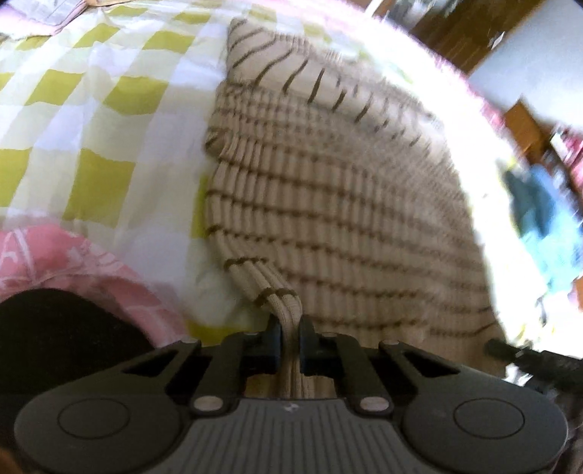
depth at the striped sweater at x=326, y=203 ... 23 centimeters
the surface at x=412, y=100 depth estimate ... 44 centimeters
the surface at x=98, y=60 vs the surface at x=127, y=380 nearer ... the surface at x=127, y=380
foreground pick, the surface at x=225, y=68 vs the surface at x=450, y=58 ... the surface at x=225, y=68
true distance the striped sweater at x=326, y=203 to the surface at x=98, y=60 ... 29 centimeters
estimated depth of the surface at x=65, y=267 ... 13 centimeters
